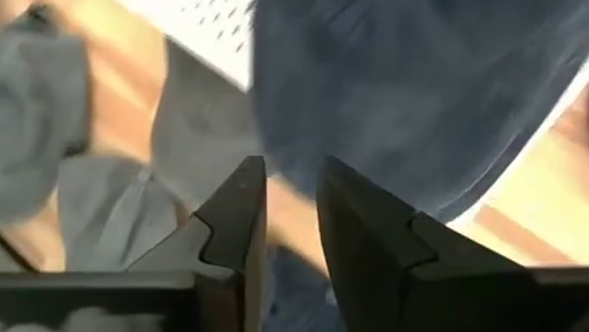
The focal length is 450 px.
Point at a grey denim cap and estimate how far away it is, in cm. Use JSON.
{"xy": [19, 65], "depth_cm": 48.1}
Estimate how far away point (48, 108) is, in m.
0.492
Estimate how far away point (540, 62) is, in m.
0.192
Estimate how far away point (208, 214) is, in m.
0.074
